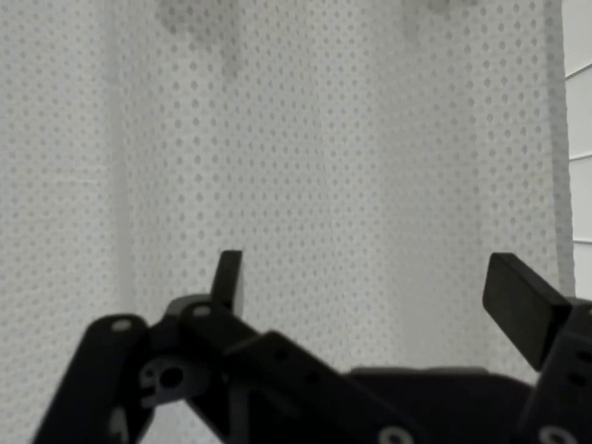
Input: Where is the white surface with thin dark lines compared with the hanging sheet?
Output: It is next to the sheet, on its right side.
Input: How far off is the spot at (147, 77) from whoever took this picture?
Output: 24.5 cm
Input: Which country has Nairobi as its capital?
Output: Kenya
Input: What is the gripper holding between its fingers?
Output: Nothing, as far as can be seen
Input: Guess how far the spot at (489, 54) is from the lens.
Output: 25.3 cm
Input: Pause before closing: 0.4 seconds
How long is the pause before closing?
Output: 0.4 seconds
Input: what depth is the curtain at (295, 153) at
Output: 28.2 cm
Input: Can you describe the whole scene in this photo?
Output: A pale curtain-like sheet with a pattern of small dots hangs in soft vertical folds and fills most of the view. A strip of white surface with thin dark lines, like tile, shows along the right edge. Black gripper parts reach in from the bottom.
